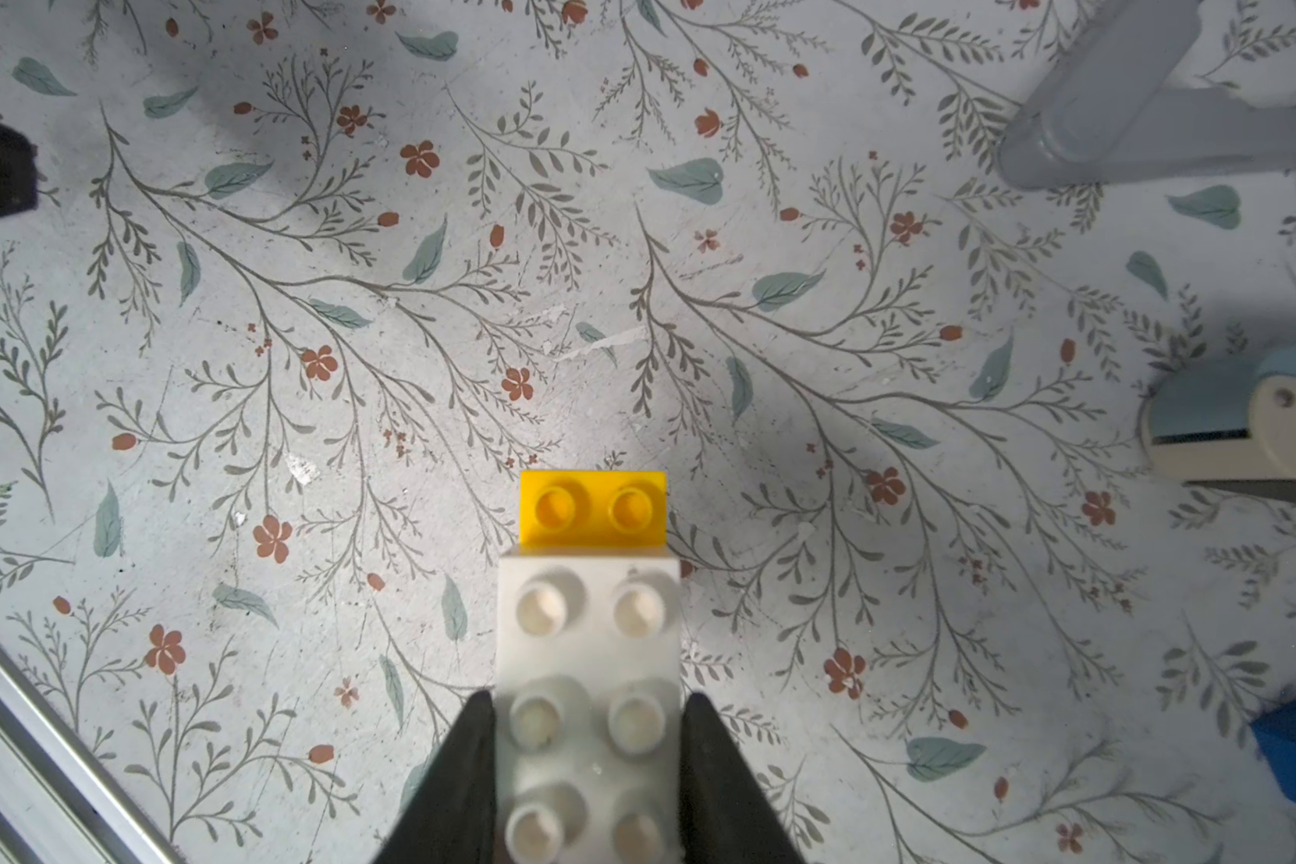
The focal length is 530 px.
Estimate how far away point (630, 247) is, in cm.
23.3
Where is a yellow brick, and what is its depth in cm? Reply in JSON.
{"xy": [578, 509], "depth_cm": 10.3}
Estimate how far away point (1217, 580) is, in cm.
22.2
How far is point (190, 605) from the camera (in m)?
0.23
